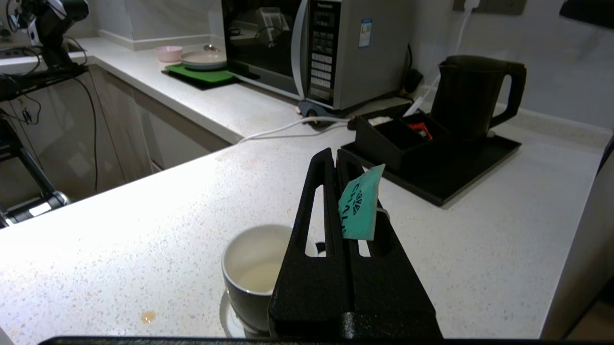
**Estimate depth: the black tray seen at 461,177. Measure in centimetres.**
59.7 centimetres

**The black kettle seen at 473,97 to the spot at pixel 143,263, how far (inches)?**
26.0 inches

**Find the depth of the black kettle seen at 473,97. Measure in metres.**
0.635 metres

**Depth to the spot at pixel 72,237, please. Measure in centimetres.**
44.1 centimetres

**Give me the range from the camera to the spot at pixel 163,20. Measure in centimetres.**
147.7 centimetres

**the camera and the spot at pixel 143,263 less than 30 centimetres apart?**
no

